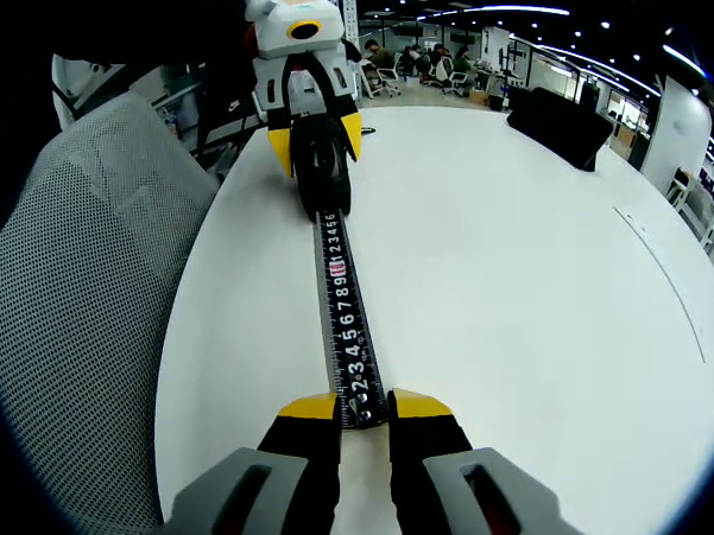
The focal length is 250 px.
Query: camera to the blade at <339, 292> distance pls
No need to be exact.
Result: About 6 inches.
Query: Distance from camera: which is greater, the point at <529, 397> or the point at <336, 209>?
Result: The point at <336, 209>.
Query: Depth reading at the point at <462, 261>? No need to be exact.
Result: About 7 inches.
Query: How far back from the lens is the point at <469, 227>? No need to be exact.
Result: About 8 inches.
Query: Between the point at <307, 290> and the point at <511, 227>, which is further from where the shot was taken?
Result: The point at <511, 227>.
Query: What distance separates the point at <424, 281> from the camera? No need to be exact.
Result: About 7 inches.
